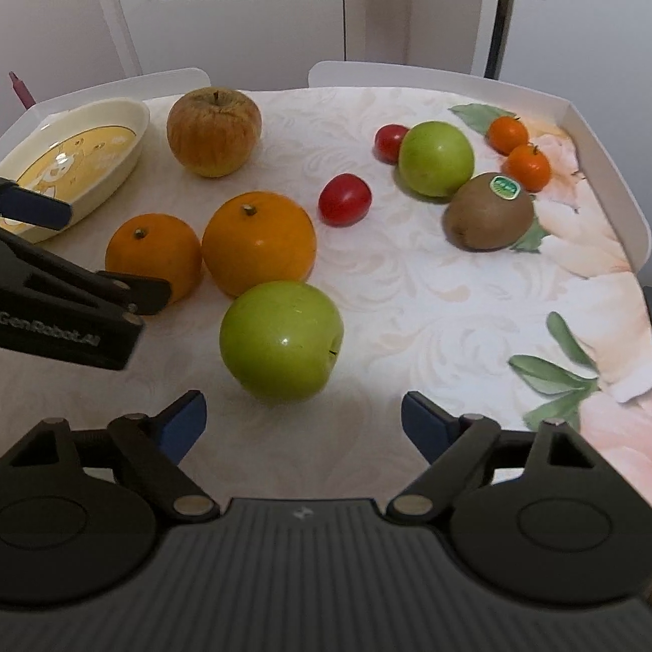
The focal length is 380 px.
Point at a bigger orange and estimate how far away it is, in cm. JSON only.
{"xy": [259, 238], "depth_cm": 17.6}
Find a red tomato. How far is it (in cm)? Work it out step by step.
Pixel: (345, 200)
Edges: (324, 221), (364, 181)
Size in the image = √((364 − 324)² + (221 − 181)²) = 57 px
True size ≈ 3.6 cm
Distance from the camera = focal length × true size ÷ size in the image = 380 × 3.6 ÷ 57 = 24.0 cm
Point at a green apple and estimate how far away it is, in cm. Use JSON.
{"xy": [281, 333], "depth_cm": 14.9}
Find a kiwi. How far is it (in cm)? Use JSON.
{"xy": [490, 211], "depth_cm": 19.7}
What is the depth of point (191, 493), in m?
0.06
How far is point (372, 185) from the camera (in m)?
0.25
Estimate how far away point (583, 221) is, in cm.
22.7
